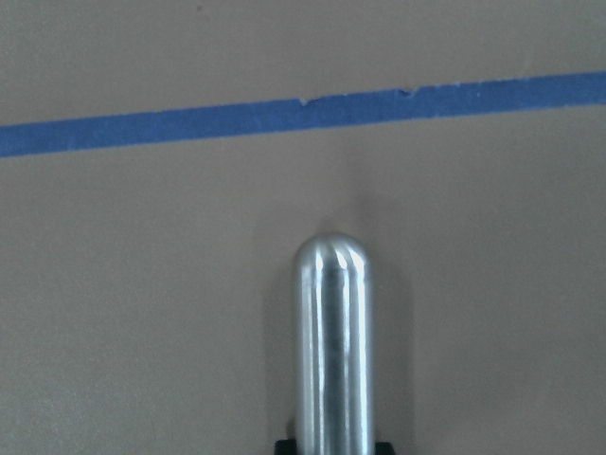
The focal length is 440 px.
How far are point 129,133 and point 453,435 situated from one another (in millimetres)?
151

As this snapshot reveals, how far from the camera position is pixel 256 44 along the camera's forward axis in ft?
0.445

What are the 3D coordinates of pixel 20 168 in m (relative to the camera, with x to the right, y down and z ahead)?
(-0.092, -0.020, 0.143)

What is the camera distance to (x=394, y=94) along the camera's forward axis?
0.451 feet

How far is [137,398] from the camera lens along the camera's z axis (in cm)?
15.5

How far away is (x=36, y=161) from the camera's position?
142 mm

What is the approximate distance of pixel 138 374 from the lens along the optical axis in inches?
6.04

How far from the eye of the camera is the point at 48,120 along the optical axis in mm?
140

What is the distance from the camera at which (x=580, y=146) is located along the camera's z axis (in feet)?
0.458

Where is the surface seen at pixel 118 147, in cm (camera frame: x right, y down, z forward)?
(-5.9, -2.6, 14.1)

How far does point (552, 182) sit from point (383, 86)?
6.3cm

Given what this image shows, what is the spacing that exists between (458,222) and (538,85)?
4.8 cm

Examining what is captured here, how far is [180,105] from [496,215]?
0.352 ft

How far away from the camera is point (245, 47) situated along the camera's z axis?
136 millimetres

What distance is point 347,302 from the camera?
0.138 meters

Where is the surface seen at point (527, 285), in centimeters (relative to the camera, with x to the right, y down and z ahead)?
(7.5, 1.9, 14.7)

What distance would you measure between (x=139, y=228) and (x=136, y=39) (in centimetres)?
5.9

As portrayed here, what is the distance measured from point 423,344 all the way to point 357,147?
70mm
